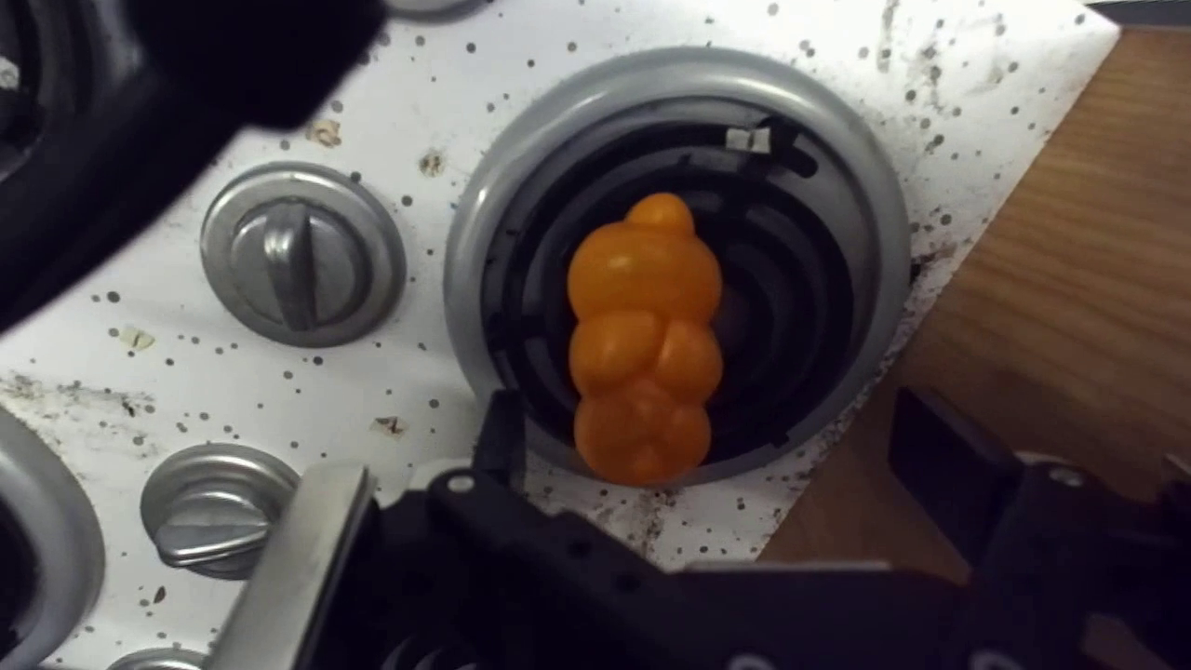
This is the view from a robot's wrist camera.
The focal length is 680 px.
### If a spotlight sweeping sideways lit the round metal knob at pixel x=302, y=256 first and then the silver-ringed black burner at pixel x=792, y=288, which way was it moving, right or left?
right

### Which piece, right or left, would the round metal knob at pixel x=302, y=256 land in if the picture were sliced top to bottom at a point between the round metal knob at pixel x=302, y=256 and the silver-ringed black burner at pixel x=792, y=288?
left

